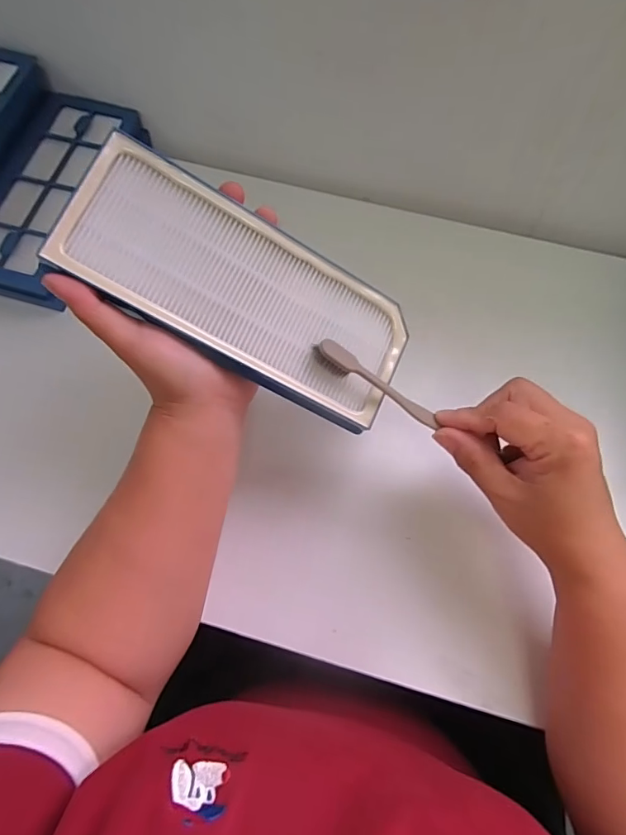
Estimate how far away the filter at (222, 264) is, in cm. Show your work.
Edge pixels: (74, 192), (392, 378)
Actual size ≈ 21.5 cm
Size in pixels = √((392 − 74)² + (378 − 192)²) = 368 px
Focal length ≈ 460 px
Distance from the camera = focal length × actual size ÷ size in pixels = 460 × 21.5 ÷ 368 = 26.9 cm
